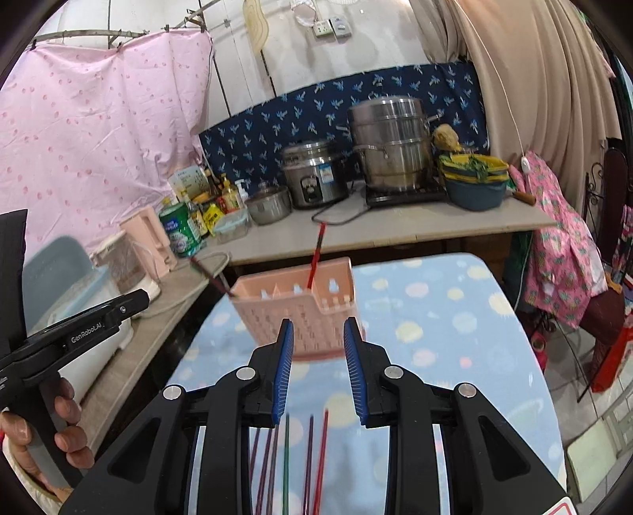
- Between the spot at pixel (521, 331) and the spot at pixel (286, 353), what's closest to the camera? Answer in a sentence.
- Pretty sure it's the spot at pixel (286, 353).
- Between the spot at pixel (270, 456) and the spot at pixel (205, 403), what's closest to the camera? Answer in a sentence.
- Pretty sure it's the spot at pixel (205, 403).
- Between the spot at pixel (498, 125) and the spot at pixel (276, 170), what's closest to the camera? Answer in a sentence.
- Pretty sure it's the spot at pixel (498, 125).
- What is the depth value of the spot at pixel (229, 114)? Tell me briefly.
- Depth: 43.8in.
